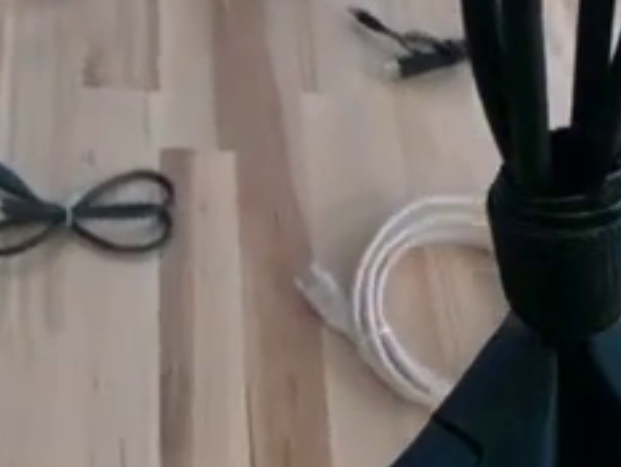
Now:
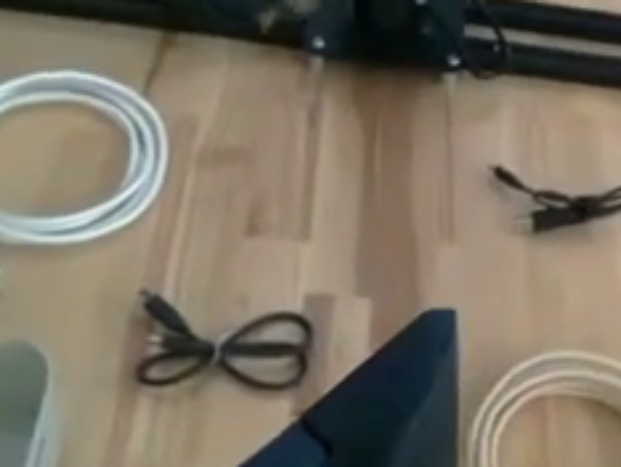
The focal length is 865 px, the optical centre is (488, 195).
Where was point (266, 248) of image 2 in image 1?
[110, 100]
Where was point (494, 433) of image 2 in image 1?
[379, 283]
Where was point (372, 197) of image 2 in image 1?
[225, 43]
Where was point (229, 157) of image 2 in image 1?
out of view
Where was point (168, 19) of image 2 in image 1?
out of view
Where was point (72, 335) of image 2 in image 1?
out of view
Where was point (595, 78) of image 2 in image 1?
out of view
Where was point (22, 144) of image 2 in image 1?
out of view
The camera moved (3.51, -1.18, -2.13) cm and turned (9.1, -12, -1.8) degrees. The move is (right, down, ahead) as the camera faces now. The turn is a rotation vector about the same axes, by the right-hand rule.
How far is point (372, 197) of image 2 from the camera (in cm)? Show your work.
In image 1: (225, 43)
Lens distortion: small
With the camera's turn undone = (225, 43) rotated by (-9.1, 12, 1.8) degrees = (419, 181)
Shift in x = 419 - 372 = 47 px
Pixels from centre = 419 - 488 = -69 px
Depth = (focal length · move right - pixels from centre · move ahead) / shift = (865 · 3.51 - (-69) · (-2.13)) / 47 = (3036.15 - 146.97) / 47 = 2889.18 / 47 = 61.5 cm
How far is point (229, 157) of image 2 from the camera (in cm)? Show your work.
In image 1: out of view, so can't triangulate
Depth ≈ 62.0 cm
